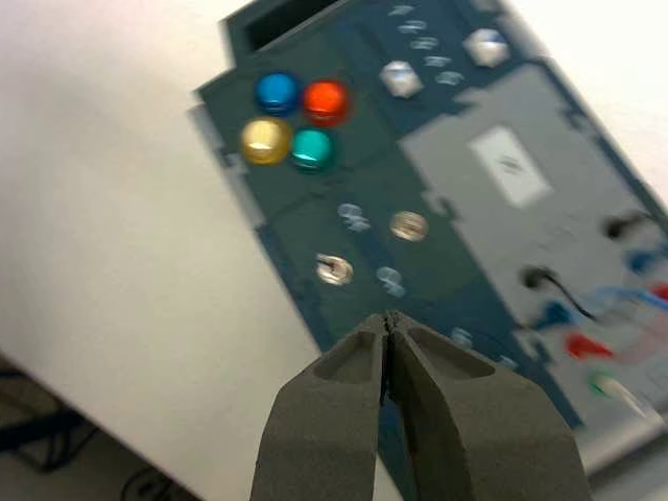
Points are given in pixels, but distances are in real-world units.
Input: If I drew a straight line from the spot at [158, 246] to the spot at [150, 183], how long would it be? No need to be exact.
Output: Roughly 6 cm in a straight line.
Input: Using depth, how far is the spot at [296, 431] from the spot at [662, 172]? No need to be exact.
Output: ~38 cm
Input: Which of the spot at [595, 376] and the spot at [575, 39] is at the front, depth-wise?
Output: The spot at [595, 376] is closer to the camera.
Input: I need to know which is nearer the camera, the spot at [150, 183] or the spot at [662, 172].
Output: It looks like the spot at [662, 172] is nearer.
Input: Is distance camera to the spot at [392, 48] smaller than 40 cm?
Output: Yes
